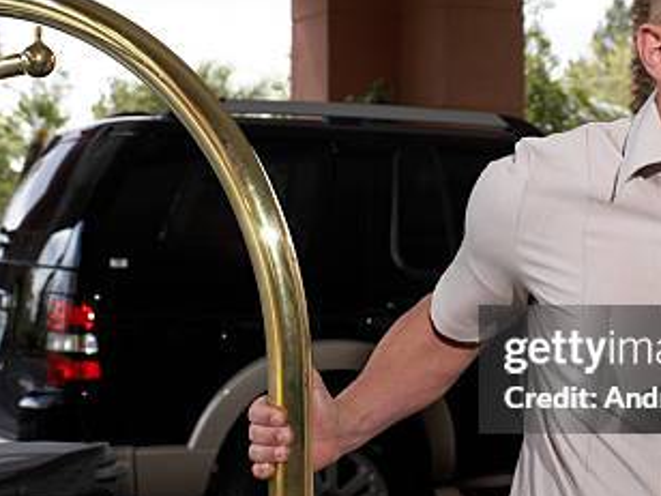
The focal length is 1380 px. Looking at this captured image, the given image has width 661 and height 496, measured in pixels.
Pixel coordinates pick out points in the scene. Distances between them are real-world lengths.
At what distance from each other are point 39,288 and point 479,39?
8525 millimetres

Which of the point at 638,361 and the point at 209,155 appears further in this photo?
the point at 638,361

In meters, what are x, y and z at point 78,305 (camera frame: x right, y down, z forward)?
(-0.96, 0.22, 5.25)

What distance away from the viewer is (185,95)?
1.46 meters

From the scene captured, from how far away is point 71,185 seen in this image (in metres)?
5.54

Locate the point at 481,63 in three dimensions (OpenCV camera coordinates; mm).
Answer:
(1466, -1788, 13293)

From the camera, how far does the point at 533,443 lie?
2.03 meters

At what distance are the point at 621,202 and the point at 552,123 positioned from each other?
1401 cm

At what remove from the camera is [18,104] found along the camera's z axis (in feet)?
110

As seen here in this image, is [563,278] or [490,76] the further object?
[490,76]

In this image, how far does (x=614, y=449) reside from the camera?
1.90 metres

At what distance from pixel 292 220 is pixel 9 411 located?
1.35 m

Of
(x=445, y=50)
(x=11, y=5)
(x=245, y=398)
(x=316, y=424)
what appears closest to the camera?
(x=11, y=5)

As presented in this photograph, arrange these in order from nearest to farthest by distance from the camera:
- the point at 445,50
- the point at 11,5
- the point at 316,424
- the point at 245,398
the point at 11,5, the point at 316,424, the point at 245,398, the point at 445,50

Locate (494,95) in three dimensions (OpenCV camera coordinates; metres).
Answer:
(1.60, -1.49, 13.38)

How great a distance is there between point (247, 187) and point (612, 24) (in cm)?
6676

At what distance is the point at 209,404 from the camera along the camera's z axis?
5.30m

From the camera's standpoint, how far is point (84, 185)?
5468 millimetres

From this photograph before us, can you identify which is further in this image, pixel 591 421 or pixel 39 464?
pixel 591 421

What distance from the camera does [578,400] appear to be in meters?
1.95

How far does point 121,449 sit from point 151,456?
0.39 ft

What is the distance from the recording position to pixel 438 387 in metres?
2.16

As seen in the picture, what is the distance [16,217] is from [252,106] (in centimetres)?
112
